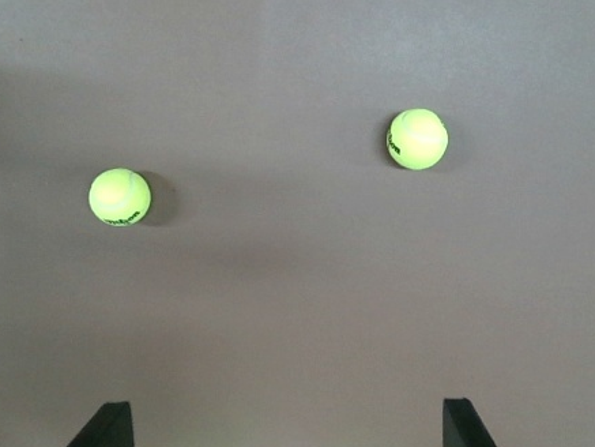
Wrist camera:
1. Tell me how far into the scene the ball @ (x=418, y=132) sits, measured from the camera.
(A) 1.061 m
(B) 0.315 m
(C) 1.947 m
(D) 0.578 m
D
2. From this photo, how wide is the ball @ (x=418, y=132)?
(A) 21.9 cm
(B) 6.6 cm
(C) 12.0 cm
B
